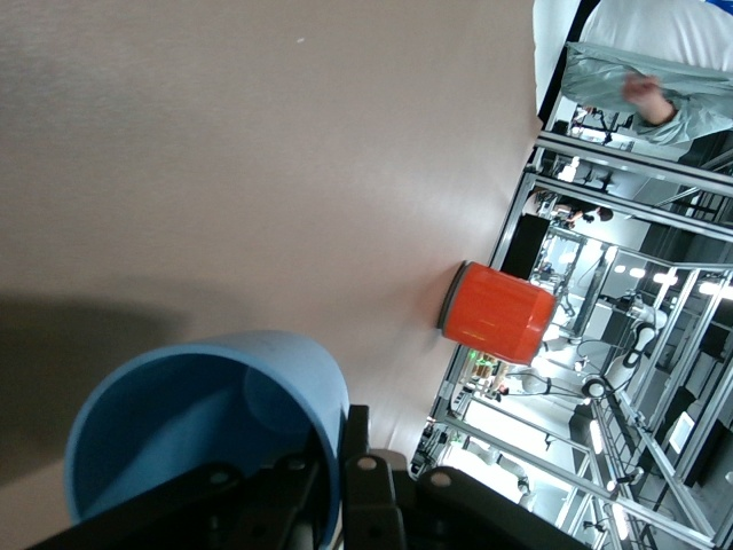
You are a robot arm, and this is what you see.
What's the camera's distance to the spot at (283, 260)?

0.287m

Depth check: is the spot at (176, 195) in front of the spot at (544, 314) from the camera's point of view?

Yep

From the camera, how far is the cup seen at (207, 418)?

0.193m

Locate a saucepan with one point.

I don't see a saucepan.

